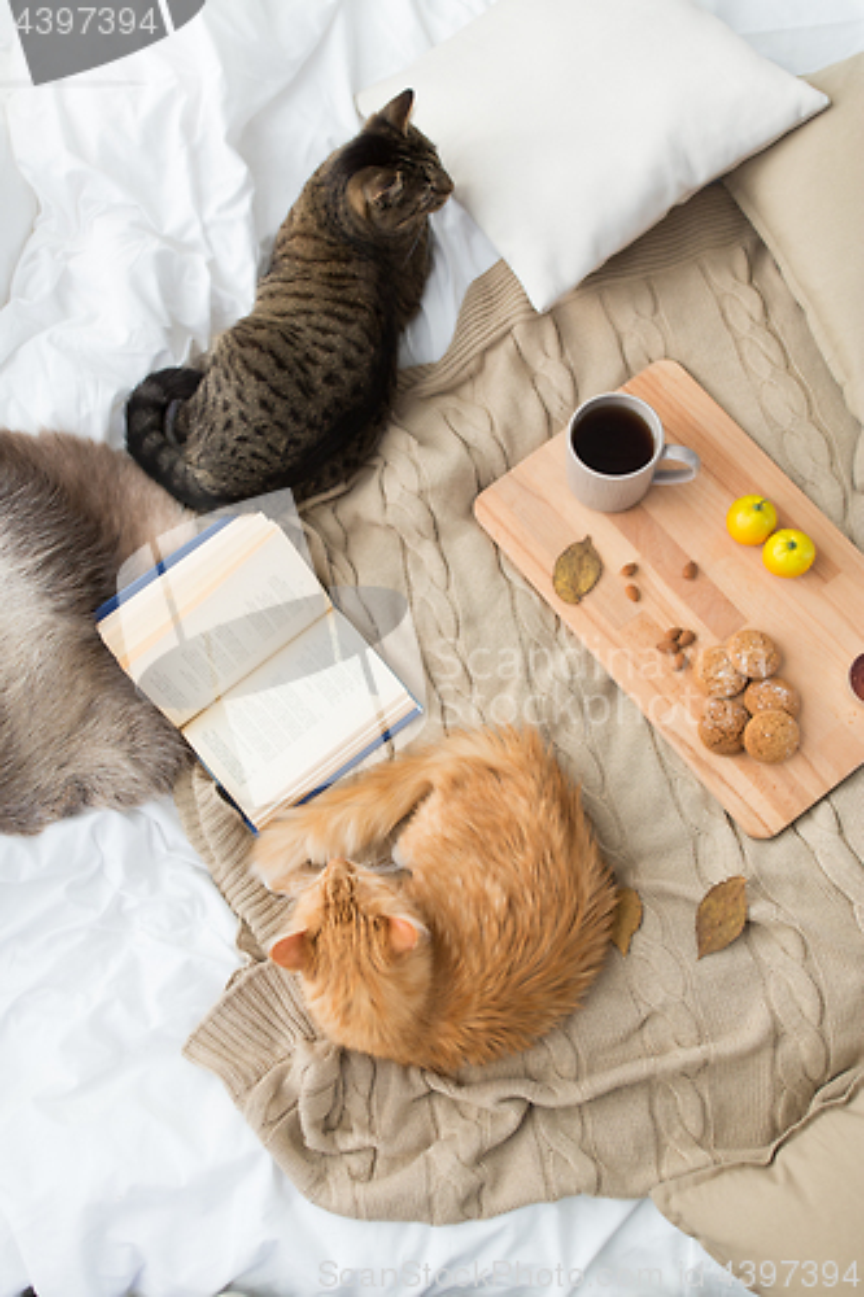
Q1. Can you estimate how wide the tabby cat near [304, 335] actually is?
A) 75 cm B) 35 cm C) 16 cm
A1. C

Q2. Before the grasp: does the sleeping ginger cat near [444, 901] fit within a 40 cm grip aperture?
A) Yes B) No
A2. A

Q3. How long do you think the open book near [255, 665] is?
A) 54 cm B) 14 cm C) 28 cm D) 7 cm
A3. C

